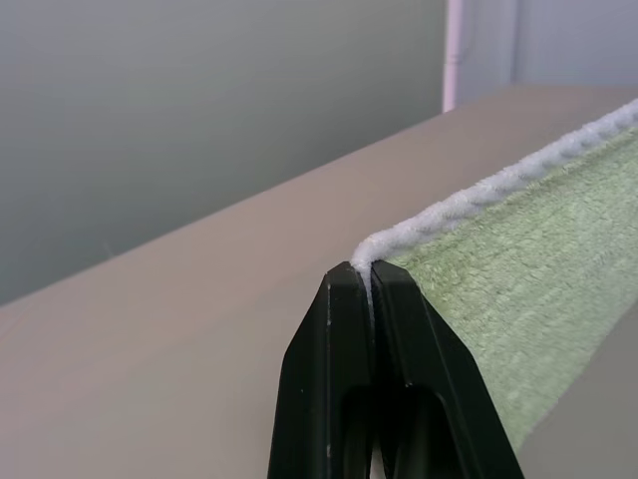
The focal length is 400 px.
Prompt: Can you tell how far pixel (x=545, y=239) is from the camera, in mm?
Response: 118 mm

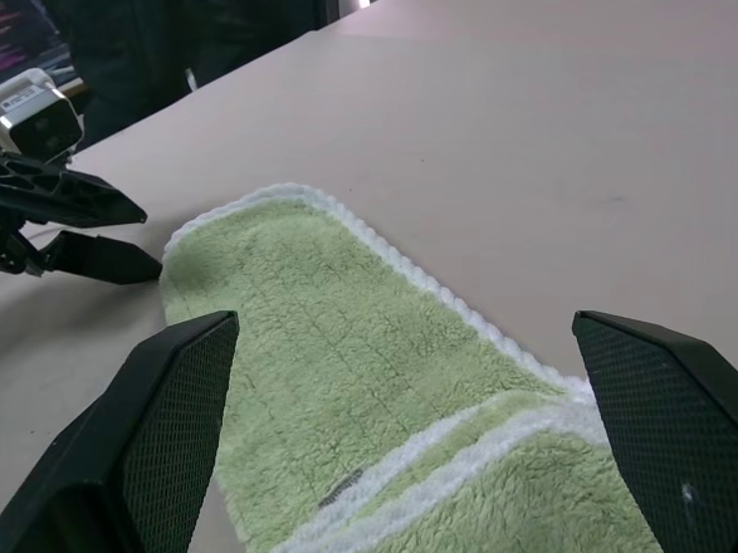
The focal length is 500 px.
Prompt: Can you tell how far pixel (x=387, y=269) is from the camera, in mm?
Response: 247 mm

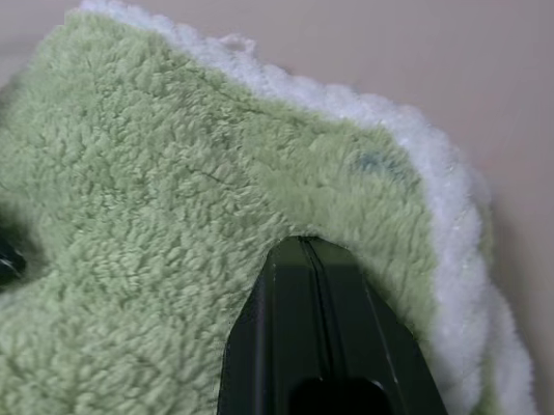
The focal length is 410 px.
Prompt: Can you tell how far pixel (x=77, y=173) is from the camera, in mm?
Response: 96 mm

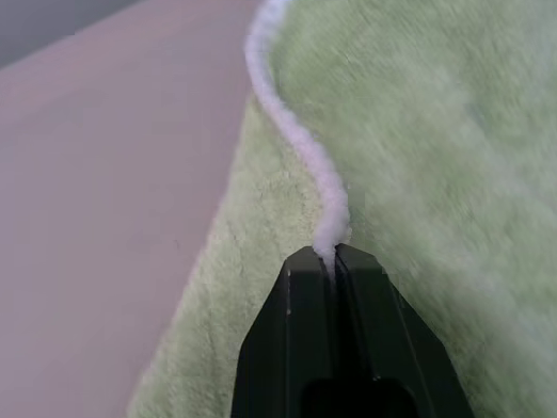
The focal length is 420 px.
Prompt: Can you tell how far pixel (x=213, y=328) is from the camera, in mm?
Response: 96 mm

